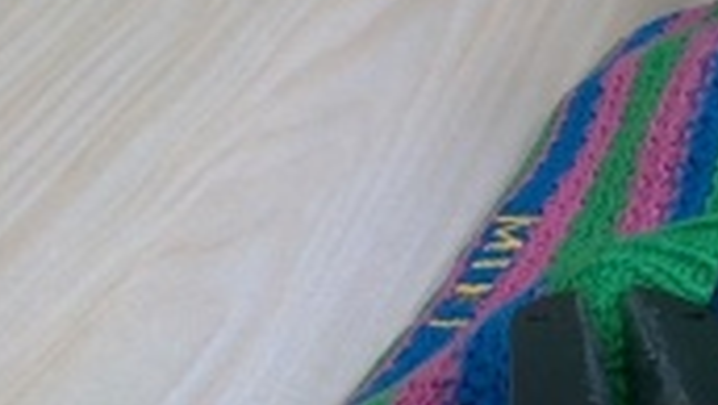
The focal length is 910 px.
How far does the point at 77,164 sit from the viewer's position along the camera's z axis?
0.822 feet

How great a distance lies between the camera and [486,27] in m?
0.27

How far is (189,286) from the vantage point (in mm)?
227

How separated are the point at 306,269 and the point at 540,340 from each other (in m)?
0.14

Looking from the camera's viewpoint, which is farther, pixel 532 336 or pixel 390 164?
pixel 390 164

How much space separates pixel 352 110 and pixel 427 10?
0.142ft

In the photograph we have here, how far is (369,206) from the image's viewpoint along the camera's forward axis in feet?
0.77

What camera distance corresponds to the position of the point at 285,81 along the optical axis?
0.26 m

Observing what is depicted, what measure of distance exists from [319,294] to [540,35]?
10.4 cm

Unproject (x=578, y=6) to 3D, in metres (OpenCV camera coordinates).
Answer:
(0.066, -0.059, 0.271)

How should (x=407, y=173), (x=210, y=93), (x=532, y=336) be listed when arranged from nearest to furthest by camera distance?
(x=532, y=336)
(x=407, y=173)
(x=210, y=93)

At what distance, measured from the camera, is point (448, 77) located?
259 millimetres

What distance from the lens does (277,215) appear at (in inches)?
9.31

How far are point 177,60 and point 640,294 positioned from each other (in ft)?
0.65

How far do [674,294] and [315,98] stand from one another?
0.17m

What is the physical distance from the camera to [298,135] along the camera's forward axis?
0.823 feet

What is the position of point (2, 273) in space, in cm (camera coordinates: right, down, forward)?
(-8.3, 1.8, 23.3)

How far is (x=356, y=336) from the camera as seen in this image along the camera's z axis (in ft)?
0.70

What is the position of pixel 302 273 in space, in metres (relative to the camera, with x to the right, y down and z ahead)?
(-0.013, 0.018, 0.226)

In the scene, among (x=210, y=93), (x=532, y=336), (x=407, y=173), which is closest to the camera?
(x=532, y=336)

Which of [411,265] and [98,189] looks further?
[98,189]

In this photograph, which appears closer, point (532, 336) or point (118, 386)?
point (532, 336)
